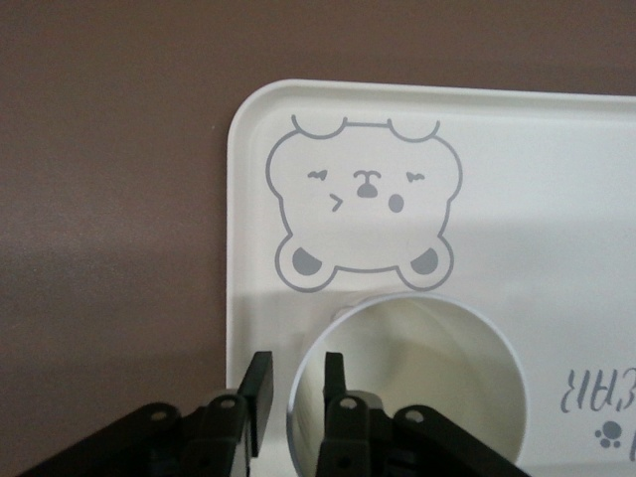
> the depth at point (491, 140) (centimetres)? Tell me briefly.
Looking through the camera, point (491, 140) is about 20.8 cm away.
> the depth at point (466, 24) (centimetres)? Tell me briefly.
Looking through the camera, point (466, 24) is about 20.9 cm away.
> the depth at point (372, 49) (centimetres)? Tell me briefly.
Looking through the camera, point (372, 49) is about 20.4 cm away.
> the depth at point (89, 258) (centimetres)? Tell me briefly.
Looking through the camera, point (89, 258) is about 19.0 cm away.
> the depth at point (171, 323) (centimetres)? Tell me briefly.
Looking through the camera, point (171, 323) is about 19.3 cm away.
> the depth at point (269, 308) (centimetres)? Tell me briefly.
Looking through the camera, point (269, 308) is about 19.6 cm away.
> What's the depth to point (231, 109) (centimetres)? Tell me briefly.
The range from the camera to point (231, 109) is 19.7 cm.
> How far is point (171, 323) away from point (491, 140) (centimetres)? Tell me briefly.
From point (171, 323) to point (491, 140) it is 19.4 cm.
